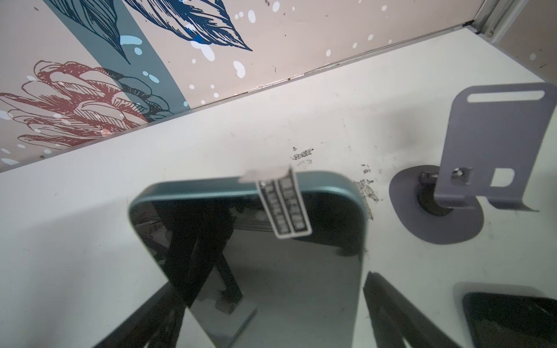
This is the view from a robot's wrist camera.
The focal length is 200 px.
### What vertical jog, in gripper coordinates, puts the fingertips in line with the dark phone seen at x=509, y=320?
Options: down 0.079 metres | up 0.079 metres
down 0.079 metres

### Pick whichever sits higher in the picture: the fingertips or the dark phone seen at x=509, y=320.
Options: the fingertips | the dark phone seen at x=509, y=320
the fingertips

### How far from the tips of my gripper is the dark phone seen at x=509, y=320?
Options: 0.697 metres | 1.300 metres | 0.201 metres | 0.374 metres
0.201 metres

